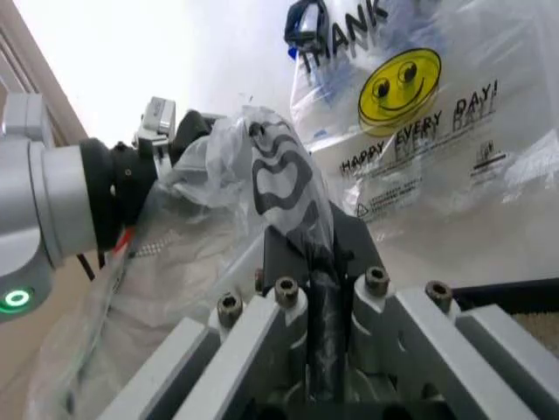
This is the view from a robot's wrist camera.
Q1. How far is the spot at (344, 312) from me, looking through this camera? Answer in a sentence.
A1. From where the picture was taken, the spot at (344, 312) is about 10.1 cm away.

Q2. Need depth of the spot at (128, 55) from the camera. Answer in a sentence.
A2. Seen from the camera, the spot at (128, 55) lies at a depth of 62.4 cm.

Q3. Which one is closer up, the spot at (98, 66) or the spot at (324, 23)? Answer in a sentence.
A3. Of the spot at (98, 66) and the spot at (324, 23), the one in front from the camera's view is the spot at (324, 23).

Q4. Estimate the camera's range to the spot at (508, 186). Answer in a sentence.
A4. Along the camera's viewing axis, the spot at (508, 186) is 39.0 cm out.

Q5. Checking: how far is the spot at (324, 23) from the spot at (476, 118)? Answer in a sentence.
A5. The direct distance between the spot at (324, 23) and the spot at (476, 118) works out to 22.9 cm.

